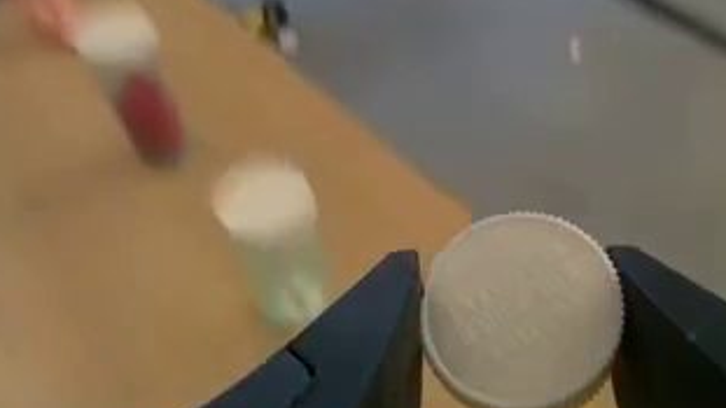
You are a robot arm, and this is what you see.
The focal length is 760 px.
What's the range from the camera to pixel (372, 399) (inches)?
2.7 inches
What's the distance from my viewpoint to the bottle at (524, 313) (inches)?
3.8 inches
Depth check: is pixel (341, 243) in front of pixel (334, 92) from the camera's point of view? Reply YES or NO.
YES
